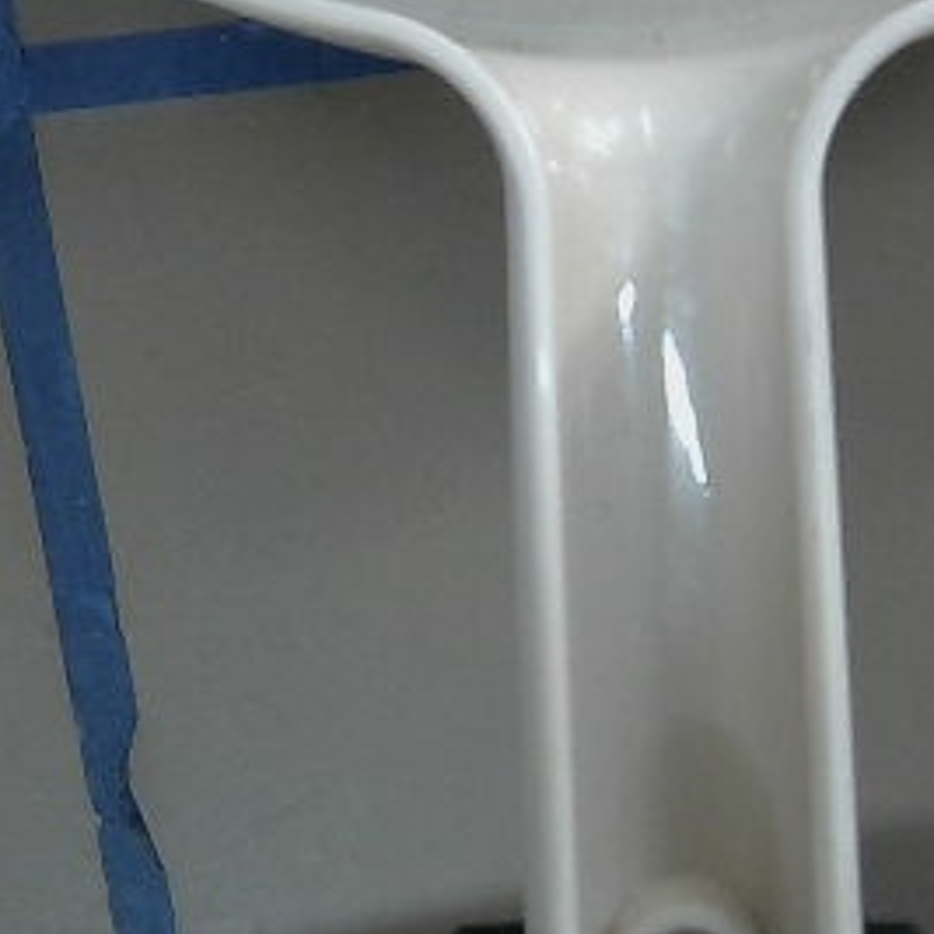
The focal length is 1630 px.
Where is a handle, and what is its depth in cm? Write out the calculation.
Position in the image: (669, 274)
Edge pixels: (529, 675), (843, 664)
Size in the image = sqrt((843 - 529)**2 + (675 - 664)**2) = 314 px
Physical size ~ 2.8 cm
Depth = focal length * physical size / size in the image = 1630 * 2.8 / 314 = 14.5 cm
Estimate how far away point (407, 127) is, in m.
0.24
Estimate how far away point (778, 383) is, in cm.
15.1
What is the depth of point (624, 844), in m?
0.15
